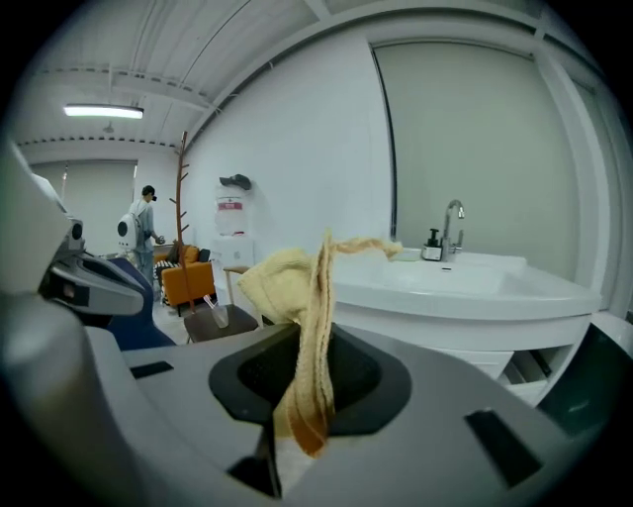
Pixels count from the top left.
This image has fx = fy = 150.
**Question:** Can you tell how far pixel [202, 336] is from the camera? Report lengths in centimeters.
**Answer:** 56.9 centimeters.

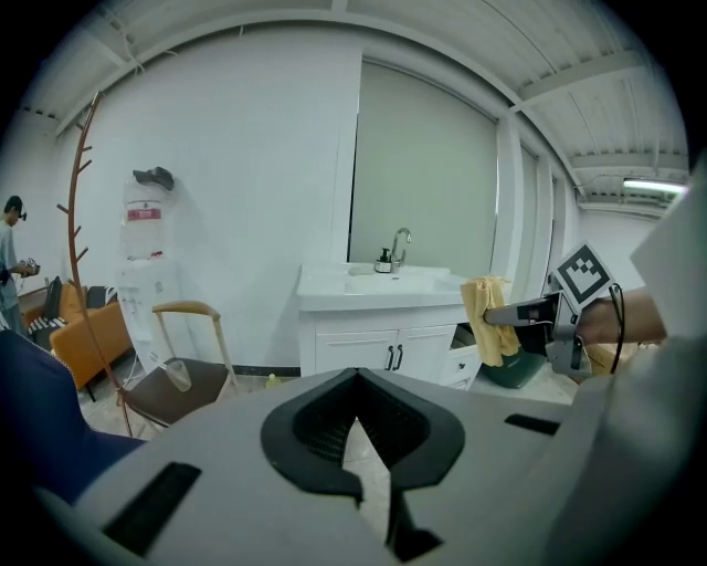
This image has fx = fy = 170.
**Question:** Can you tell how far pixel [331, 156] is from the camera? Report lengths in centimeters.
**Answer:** 79.6 centimeters.

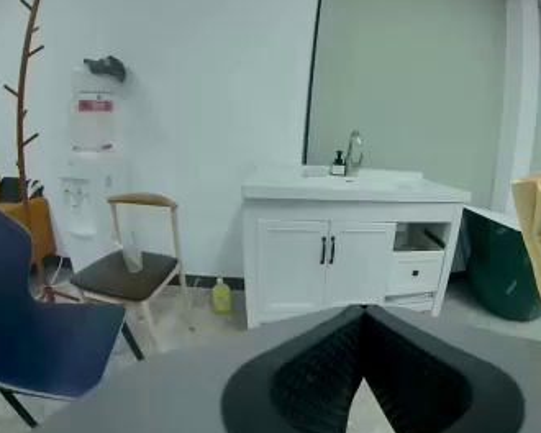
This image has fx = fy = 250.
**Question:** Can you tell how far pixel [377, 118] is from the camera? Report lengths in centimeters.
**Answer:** 136.6 centimeters.

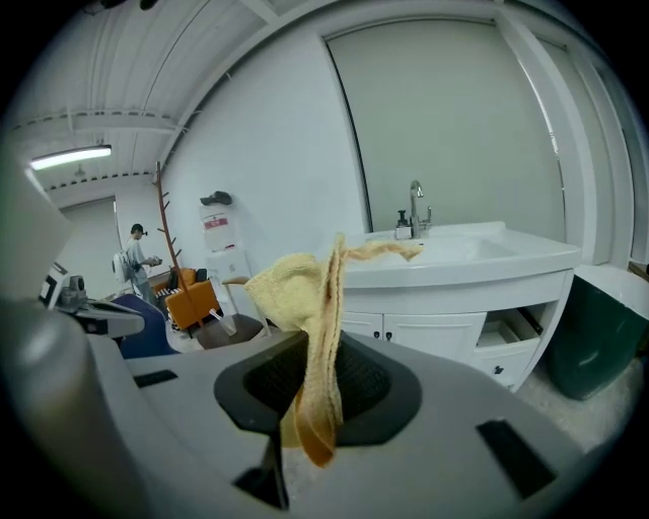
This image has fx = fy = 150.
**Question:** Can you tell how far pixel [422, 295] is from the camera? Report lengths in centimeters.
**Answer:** 34.2 centimeters.

